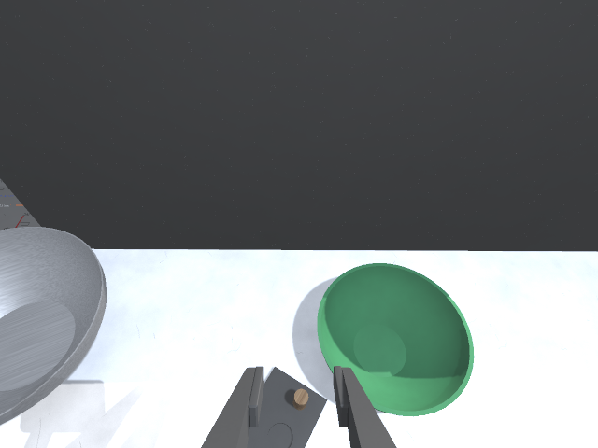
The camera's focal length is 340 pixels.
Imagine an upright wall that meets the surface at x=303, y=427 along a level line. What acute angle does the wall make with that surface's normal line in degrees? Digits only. 0
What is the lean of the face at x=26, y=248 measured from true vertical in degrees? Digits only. 28
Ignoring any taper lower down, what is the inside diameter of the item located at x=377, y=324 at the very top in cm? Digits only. 16.2
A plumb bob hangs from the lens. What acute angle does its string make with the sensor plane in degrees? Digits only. 50
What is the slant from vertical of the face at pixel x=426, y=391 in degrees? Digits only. 37
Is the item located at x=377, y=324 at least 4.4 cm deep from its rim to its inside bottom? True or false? True.
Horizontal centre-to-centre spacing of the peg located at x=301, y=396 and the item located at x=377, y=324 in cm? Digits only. 11.8
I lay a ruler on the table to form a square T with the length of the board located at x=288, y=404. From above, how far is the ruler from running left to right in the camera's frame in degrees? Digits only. 26
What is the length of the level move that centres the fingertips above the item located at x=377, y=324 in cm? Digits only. 16.6
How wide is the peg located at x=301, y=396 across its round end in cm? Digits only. 1.5
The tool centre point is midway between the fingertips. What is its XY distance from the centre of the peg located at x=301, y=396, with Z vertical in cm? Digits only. 5.7
